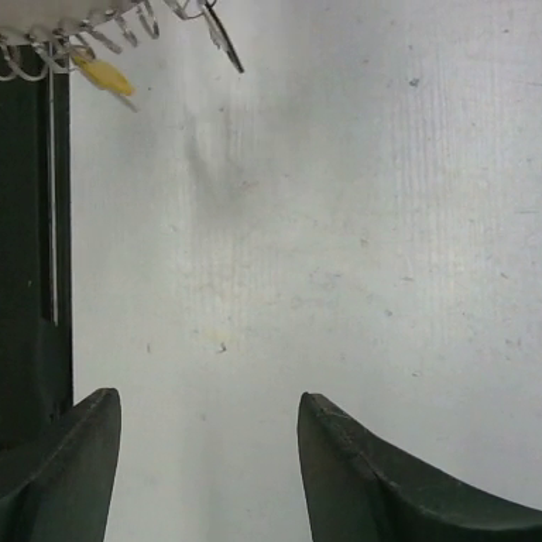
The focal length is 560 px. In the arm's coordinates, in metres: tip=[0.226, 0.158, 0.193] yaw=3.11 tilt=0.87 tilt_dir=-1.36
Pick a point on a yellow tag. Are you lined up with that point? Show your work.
Yellow tag: pixel (103, 74)
Going straight down, the gripper lands at: (299, 359)
Error right in the image ≈ -0.131 m
Error up in the image ≈ 0.187 m
Image right, in the arm's axes = (cos(yaw), sin(yaw)) = (cos(3.11), sin(3.11)) = (-1.000, 0.032)
Image up, in the arm's axes = (-sin(yaw), cos(yaw)) = (-0.032, -1.000)
Move = error right × image right + error up × image up = -0.131 × (-1.000, 0.032) + 0.187 × (-0.032, -1.000) = (0.125, -0.191) m
New position = tip + move = (0.226, 0.158) + (0.125, -0.191) = (0.351, -0.033) m
Distance to move = √(0.125² + (-0.191)²) = 0.228 m
Lined up (within 0.02 m)? 0.228 ≥ 0.02, so no
